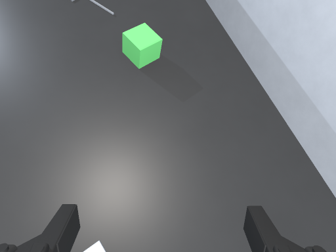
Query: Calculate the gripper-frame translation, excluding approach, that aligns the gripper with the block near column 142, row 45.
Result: 0.9 inches to the left, 3.0 inches up.
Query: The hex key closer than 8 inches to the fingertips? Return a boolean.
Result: False
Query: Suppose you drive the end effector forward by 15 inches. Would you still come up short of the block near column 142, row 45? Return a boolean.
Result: False
